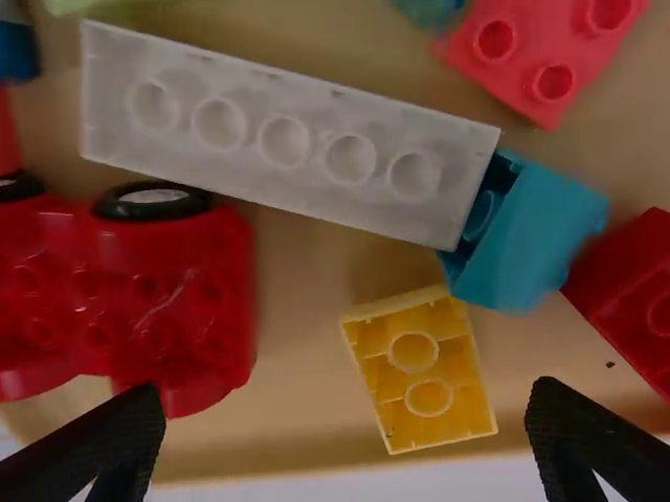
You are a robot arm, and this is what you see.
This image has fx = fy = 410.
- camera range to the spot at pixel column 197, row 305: 0.108 metres
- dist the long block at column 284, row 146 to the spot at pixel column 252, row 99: 0.013 metres
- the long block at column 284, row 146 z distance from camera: 0.101 metres
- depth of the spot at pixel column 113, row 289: 0.105 metres
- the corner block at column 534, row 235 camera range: 0.087 metres
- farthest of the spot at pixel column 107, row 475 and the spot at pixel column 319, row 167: the spot at pixel column 319, row 167
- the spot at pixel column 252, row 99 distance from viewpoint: 0.097 metres
